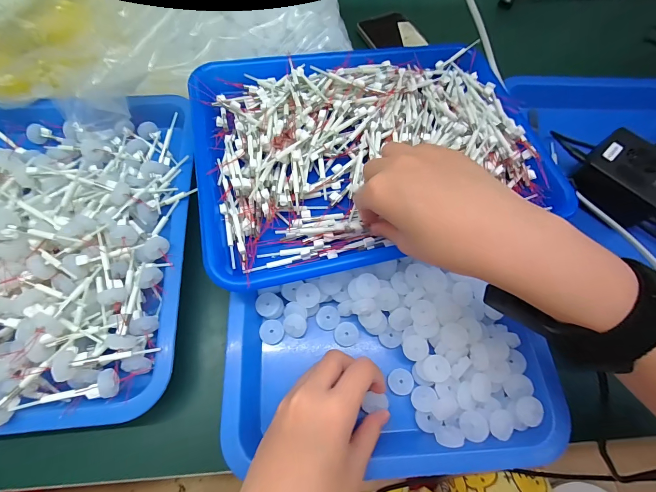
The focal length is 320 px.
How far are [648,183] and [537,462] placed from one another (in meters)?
0.277

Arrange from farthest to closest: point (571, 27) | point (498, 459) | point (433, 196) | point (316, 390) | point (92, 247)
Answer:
point (571, 27)
point (92, 247)
point (498, 459)
point (316, 390)
point (433, 196)

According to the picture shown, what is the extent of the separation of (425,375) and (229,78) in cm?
34.4

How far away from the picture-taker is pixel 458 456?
236 millimetres

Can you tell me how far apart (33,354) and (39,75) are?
0.304 metres

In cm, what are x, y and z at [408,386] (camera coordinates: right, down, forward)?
(6.8, 11.9, 26.8)

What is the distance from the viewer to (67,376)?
23.0 centimetres

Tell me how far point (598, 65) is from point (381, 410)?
0.603m

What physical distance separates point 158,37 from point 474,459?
45.1cm

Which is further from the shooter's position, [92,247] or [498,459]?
[92,247]

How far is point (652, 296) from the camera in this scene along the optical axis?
0.151 meters

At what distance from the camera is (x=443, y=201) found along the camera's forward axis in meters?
0.175

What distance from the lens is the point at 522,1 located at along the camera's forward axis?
48.6cm

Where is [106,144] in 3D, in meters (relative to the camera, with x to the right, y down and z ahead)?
(-0.242, -0.111, 0.346)

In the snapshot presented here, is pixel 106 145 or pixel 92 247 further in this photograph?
pixel 106 145

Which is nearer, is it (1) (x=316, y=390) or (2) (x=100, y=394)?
(1) (x=316, y=390)

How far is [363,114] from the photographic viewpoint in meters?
0.302

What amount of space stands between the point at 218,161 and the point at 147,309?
0.148 m

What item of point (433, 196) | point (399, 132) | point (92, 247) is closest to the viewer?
point (433, 196)

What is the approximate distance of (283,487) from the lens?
0.176 metres

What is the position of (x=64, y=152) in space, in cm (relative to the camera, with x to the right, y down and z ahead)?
(-28.2, -10.0, 33.8)

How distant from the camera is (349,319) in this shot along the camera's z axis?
29.2 centimetres

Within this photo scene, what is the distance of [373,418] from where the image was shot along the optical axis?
0.783ft
